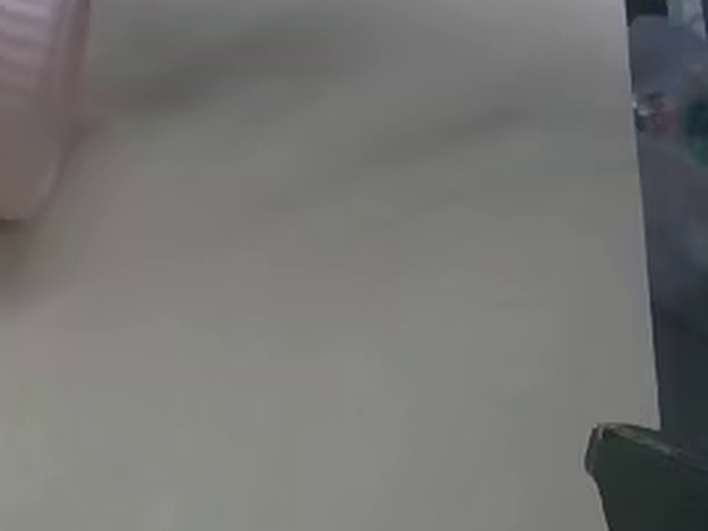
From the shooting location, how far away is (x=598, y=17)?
455mm

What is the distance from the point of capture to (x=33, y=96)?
0.828 ft

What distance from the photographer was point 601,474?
4.24 inches

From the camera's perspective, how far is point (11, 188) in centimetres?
25.9

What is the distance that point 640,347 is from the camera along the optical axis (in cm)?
33.4

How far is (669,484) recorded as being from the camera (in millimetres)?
92

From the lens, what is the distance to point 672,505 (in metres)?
0.09

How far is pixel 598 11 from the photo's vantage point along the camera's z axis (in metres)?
0.46
